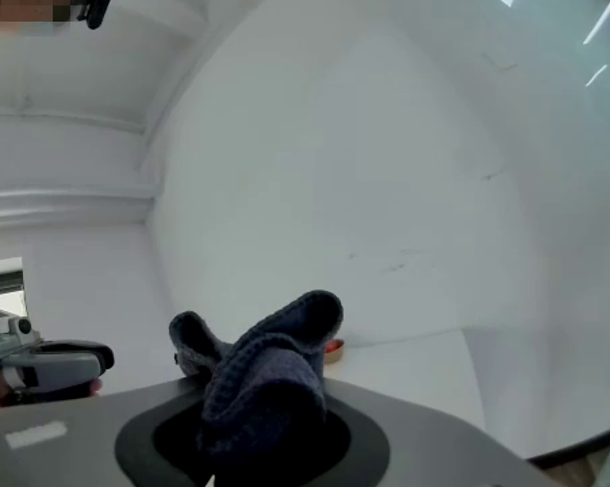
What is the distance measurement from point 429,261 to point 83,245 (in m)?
2.14

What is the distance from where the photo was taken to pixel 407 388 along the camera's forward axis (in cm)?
38.1

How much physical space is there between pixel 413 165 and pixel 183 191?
128.9 centimetres

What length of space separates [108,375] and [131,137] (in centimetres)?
239.8

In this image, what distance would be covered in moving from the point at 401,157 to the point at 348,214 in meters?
0.25

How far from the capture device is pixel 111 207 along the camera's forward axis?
3.826 feet

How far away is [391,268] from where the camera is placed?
2.130ft

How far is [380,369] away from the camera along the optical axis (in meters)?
0.50

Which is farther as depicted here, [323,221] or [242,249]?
[242,249]

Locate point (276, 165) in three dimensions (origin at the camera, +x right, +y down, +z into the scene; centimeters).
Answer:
(-11.1, -33.0, 84.8)

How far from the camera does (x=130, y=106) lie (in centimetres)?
158.2

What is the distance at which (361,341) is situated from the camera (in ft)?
2.28

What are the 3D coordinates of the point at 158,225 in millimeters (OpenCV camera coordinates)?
(-1200, -189, 1438)

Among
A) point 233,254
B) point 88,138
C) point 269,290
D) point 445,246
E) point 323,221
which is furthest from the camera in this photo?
point 88,138

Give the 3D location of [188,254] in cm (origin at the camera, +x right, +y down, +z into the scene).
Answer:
(-77.1, 6.1, 121.9)

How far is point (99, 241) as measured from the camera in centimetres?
116.5

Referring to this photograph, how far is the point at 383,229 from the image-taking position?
661 mm

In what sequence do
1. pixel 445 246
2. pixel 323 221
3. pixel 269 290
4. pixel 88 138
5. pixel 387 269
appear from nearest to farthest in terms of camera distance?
pixel 445 246 < pixel 387 269 < pixel 323 221 < pixel 269 290 < pixel 88 138

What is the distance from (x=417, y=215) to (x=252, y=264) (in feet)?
2.29

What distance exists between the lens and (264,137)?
2.855 ft

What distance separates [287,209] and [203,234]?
23.88 inches

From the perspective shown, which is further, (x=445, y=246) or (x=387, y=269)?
(x=387, y=269)

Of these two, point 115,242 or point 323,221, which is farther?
point 115,242
